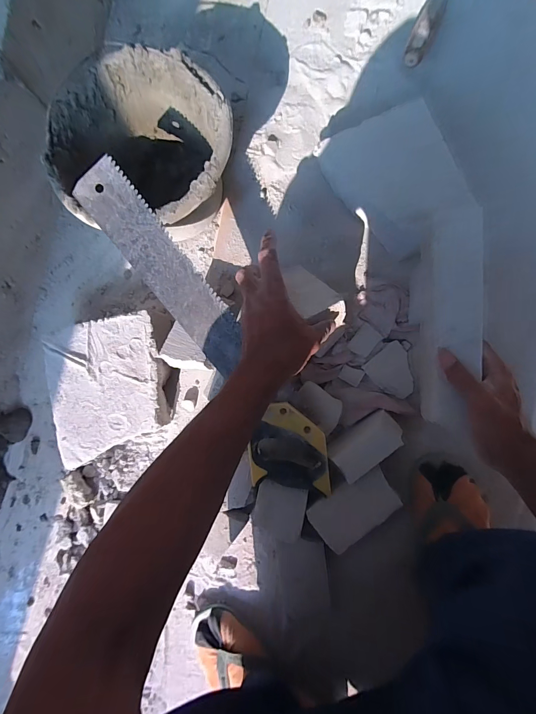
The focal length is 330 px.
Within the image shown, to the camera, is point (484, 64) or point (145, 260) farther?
point (484, 64)

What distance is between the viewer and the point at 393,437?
46.4 centimetres

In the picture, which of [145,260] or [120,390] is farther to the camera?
[120,390]

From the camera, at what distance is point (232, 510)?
19.81 inches

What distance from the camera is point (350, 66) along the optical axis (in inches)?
21.69

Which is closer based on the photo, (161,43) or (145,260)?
(145,260)

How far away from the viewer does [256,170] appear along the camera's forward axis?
1.865ft

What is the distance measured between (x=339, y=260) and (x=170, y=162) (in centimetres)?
35.5

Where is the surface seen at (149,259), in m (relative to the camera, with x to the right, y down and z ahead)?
(-0.157, -0.130, 0.435)

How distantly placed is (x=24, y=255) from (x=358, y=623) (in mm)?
820

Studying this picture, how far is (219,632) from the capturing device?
500 millimetres

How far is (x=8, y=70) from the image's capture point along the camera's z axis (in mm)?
489

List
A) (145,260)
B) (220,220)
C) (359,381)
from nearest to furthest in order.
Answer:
(145,260), (359,381), (220,220)

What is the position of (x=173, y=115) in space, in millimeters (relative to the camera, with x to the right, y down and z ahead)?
(-150, -382, 519)

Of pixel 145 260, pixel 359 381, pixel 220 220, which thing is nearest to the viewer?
pixel 145 260

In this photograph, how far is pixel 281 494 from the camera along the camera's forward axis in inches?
19.12

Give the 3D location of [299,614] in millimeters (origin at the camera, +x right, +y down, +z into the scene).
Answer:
(50, 399, 507)

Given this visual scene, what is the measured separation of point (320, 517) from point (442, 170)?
52.7 cm

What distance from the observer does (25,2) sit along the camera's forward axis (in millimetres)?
496

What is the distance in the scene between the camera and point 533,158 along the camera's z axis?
1.622 ft

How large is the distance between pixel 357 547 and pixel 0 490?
645mm

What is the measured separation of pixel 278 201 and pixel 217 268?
0.155m

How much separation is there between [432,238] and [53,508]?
0.790 m
